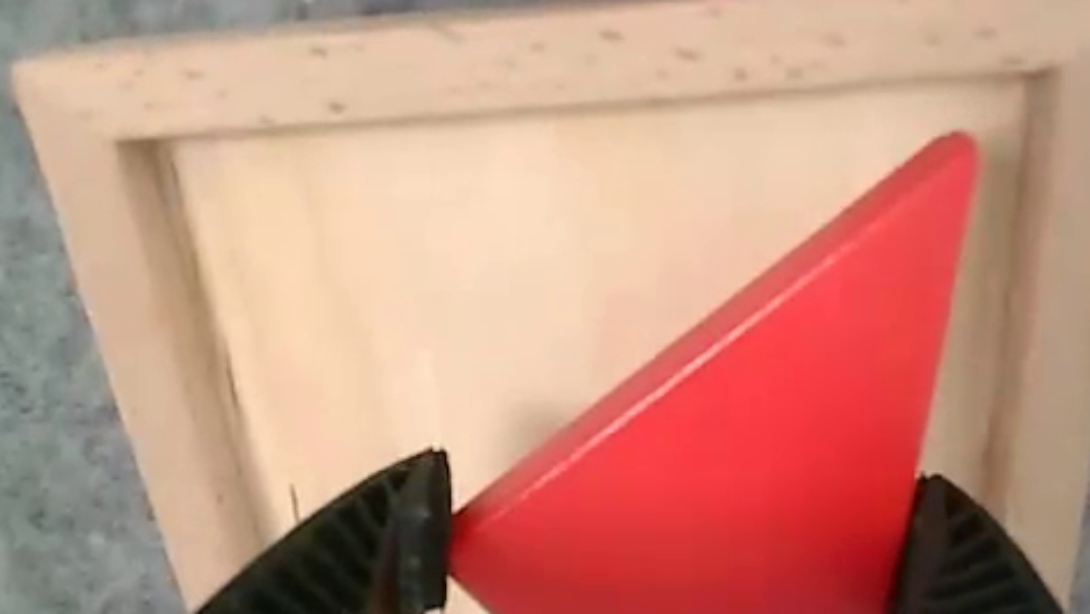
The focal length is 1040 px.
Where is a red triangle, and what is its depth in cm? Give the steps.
Location: (690, 554)
Edge pixels: (554, 439), (905, 514)
Span in the image = √((905 - 554)² + (514 - 439)²) = 359 px
Actual span ≈ 4.0 cm
Depth = focal length · actual span / span in the image = 1040 · 4.0 / 359 = 11.6 cm
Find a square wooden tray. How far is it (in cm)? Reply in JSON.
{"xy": [362, 242], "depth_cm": 13.5}
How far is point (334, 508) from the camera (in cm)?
11.1
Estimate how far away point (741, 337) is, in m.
0.106
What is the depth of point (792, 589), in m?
0.119
